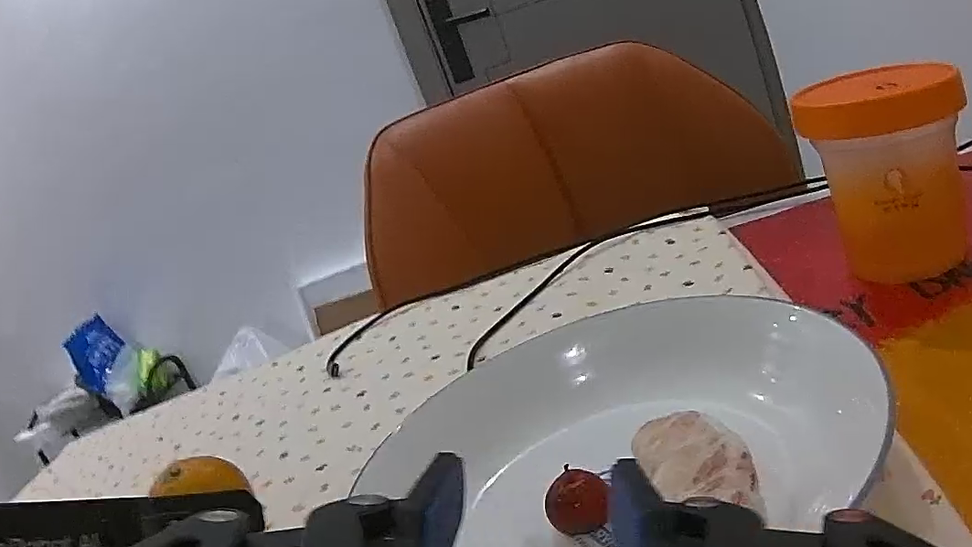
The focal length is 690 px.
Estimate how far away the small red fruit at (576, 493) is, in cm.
25.7
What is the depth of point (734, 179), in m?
0.717
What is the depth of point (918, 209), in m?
0.318
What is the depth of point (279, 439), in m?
0.433
